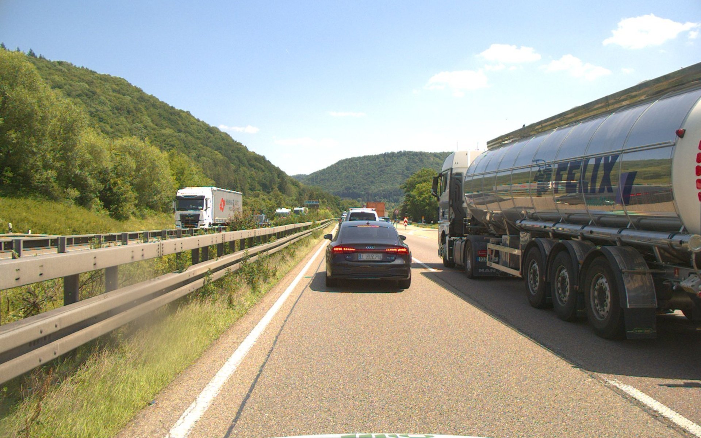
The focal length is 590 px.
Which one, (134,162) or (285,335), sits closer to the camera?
(285,335)

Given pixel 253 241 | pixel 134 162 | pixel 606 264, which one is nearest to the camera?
pixel 606 264

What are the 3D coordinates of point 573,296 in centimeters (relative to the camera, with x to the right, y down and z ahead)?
(329, 118, 894)

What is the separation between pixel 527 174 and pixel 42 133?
4467cm

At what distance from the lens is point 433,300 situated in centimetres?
1105

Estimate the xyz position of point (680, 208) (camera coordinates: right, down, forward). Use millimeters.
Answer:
(3584, -73, 6519)

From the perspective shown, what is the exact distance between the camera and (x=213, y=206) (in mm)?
47933

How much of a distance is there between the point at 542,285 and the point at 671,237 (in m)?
3.90

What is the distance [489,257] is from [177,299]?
884 centimetres

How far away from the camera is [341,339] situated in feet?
24.4

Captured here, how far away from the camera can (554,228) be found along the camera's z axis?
10021 millimetres

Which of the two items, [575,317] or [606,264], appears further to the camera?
[575,317]

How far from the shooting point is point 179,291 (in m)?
7.64

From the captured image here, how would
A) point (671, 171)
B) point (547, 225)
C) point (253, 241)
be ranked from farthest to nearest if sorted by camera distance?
point (253, 241) > point (547, 225) > point (671, 171)

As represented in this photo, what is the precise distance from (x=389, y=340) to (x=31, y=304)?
4083 mm

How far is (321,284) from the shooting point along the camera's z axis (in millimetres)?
13547

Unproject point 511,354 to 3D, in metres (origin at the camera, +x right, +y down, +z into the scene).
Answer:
(1.77, 1.51, 6.73)

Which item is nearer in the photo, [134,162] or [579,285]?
[579,285]

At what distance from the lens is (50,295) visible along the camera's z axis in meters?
6.86

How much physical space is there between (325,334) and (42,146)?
1897 inches

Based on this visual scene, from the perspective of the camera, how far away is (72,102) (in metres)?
51.9

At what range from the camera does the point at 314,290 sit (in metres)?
12.2

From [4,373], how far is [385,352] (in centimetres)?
405
